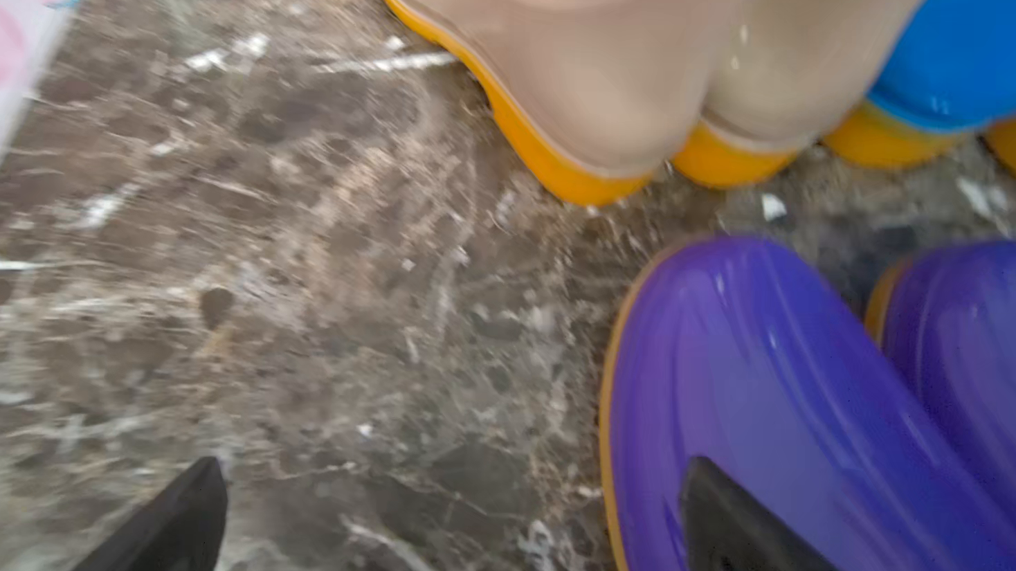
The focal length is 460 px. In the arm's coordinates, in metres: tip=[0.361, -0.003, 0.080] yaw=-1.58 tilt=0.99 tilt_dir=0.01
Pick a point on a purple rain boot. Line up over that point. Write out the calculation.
Purple rain boot: at (997, 324)
Spot straight below the gripper: (456, 489)
Error right in the image ≈ 0.159 m
Error up in the image ≈ 0.036 m
Image right, in the arm's axes = (cos(yaw), sin(yaw)) = (cos(-1.58), sin(-1.58)) = (-0.009, -1.000)
Image up, in the arm's axes = (-sin(yaw), cos(yaw)) = (1.000, -0.009)
Move = error right * image right + error up * image up = 0.159 * (-0.009, -1.000) + 0.036 * (1.000, -0.009) = (0.035, -0.159) m
Goal = tip + move = (0.361, -0.003) + (0.035, -0.159) = (0.396, -0.162) m
Distance to move = sqrt(0.035^2 + (-0.159)^2) = 0.163 m
Already lined up (within 0.02 m)? 0.163 >= 0.02, so no
